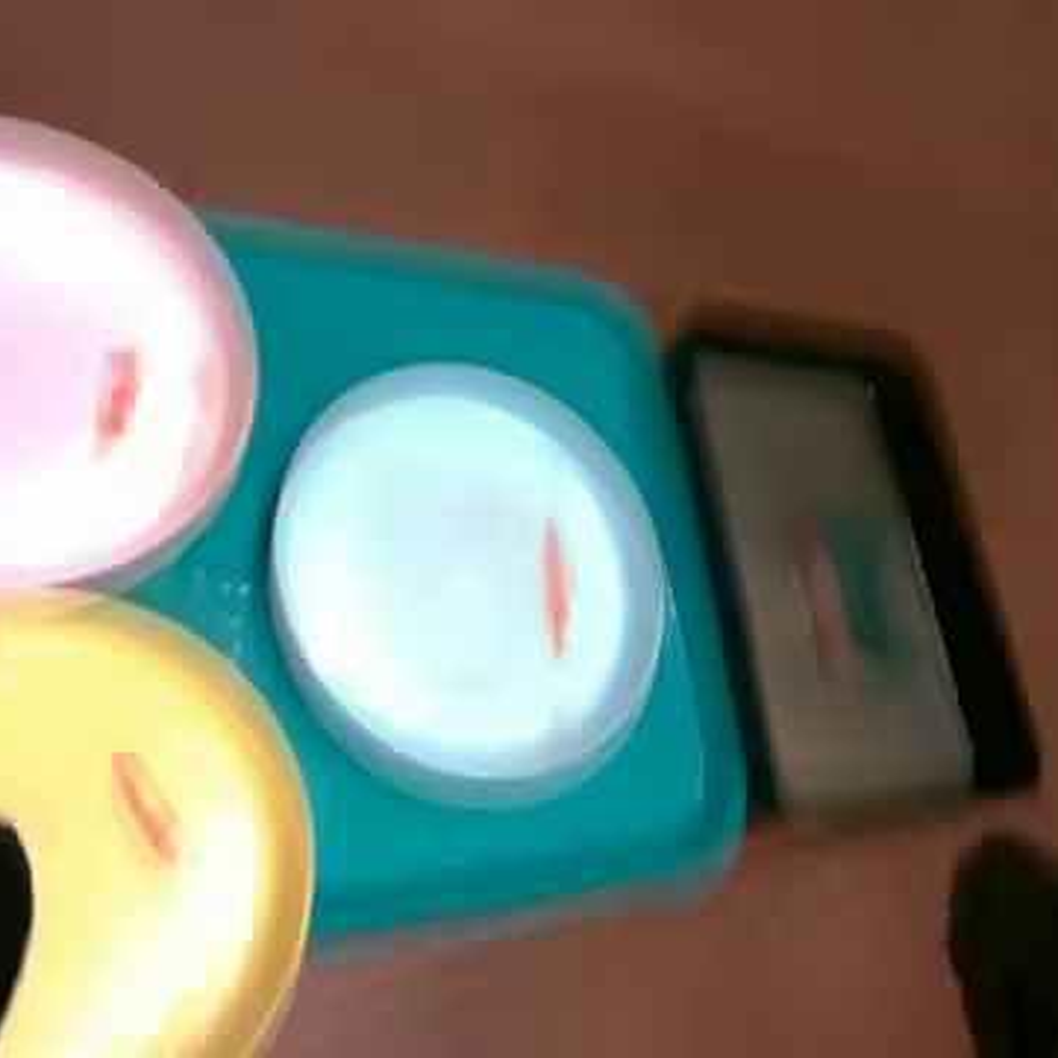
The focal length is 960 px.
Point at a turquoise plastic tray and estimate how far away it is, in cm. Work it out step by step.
Pixel: (374, 307)
Edges: (354, 237), (481, 922)
Span in pixels = sqrt((481 - 354)^2 + (922 - 237)^2) = 697 px
Actual span: about 31.5 cm
Depth = focal length * actual span / span in pixels = 960 * 31.5 / 697 = 43.4 cm
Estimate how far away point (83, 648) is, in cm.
34.2
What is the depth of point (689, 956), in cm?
42.5
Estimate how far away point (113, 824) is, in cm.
32.8
